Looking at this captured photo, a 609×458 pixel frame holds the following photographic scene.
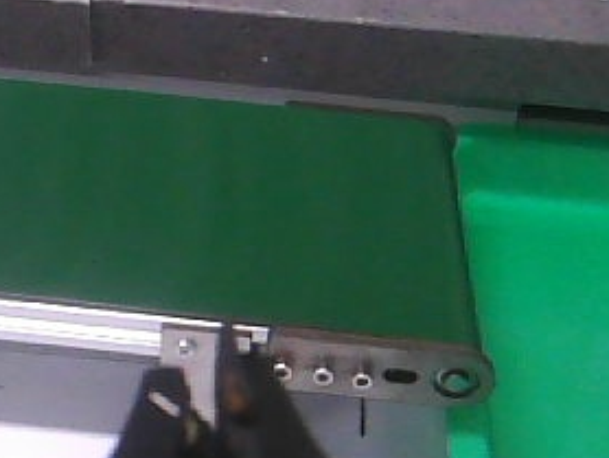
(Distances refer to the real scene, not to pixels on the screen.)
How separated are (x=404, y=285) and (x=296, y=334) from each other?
2.02 inches

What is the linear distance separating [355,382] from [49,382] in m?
0.139

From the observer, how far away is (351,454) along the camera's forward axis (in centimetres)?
44.4

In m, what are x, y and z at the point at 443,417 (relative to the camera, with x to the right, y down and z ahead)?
(0.057, 0.078, 0.465)

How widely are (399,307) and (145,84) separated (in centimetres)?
21.6

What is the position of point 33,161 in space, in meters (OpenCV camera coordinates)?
(-0.116, -0.029, 0.455)

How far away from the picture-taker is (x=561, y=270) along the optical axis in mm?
548

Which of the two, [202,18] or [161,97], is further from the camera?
[202,18]

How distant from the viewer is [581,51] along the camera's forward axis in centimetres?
53.9

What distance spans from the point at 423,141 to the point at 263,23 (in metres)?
0.105

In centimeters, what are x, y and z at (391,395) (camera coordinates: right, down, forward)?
(3.1, 6.0, 40.5)

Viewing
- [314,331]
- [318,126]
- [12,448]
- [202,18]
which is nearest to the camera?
[314,331]

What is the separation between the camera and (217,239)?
429 millimetres

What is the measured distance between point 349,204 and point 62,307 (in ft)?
0.432

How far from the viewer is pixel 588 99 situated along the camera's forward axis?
1.823 feet

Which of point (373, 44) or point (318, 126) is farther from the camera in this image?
point (373, 44)

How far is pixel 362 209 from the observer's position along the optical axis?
1.493ft

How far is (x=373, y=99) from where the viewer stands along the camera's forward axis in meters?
0.560

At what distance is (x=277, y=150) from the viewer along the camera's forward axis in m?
0.480

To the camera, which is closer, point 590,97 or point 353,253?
point 353,253

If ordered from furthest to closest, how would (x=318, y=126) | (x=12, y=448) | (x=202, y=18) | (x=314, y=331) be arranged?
(x=202, y=18), (x=318, y=126), (x=12, y=448), (x=314, y=331)

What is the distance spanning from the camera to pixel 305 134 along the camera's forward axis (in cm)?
49.2

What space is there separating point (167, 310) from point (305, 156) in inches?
4.55
